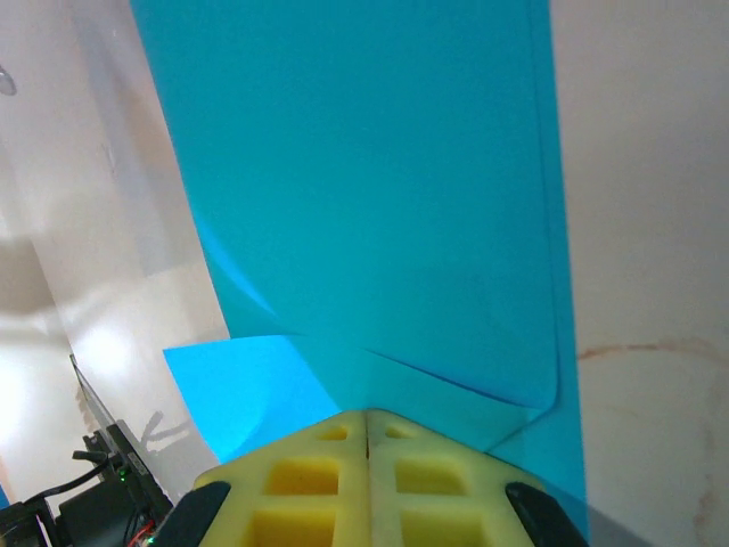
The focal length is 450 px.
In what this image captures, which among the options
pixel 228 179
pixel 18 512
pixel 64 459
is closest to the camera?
pixel 228 179

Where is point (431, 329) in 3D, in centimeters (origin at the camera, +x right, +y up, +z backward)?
(1.1, -0.9, -7.2)

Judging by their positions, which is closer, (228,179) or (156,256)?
(228,179)

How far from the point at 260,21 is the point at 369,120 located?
0.032m

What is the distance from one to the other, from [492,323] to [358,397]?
0.042 m

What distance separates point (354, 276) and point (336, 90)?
32 millimetres

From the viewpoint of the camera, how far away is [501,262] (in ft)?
0.192

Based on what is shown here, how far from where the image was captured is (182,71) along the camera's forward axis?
108 mm

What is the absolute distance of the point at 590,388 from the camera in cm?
5.5

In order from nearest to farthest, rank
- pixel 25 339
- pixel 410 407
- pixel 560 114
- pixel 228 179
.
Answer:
pixel 560 114
pixel 410 407
pixel 228 179
pixel 25 339

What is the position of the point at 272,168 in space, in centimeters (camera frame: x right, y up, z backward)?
(-1.8, 2.2, -9.2)

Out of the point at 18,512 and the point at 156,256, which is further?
the point at 18,512

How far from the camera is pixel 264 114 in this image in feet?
0.290

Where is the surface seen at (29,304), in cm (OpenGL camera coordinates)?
(-44.1, -4.1, -58.6)

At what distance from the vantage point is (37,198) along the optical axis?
0.405 m

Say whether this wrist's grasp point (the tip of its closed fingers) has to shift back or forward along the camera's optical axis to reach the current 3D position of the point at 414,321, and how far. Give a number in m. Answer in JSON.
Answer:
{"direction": "back", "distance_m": 0.020}

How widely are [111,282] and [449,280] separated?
260 millimetres

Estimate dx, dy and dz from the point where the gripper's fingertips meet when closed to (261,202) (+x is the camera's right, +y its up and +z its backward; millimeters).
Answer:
(-24, 49, -5)

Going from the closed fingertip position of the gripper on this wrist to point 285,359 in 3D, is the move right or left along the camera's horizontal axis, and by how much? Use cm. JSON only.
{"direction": "left", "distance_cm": 2.0}

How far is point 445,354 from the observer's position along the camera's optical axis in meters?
0.071

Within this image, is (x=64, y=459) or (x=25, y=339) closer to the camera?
(x=25, y=339)

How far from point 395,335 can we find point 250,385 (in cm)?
5.9

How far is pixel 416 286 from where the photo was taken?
2.82 inches

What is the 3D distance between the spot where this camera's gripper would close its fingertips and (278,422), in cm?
3.6

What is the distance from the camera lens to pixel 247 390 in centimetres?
12.2

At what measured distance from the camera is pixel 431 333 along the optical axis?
7.2 centimetres
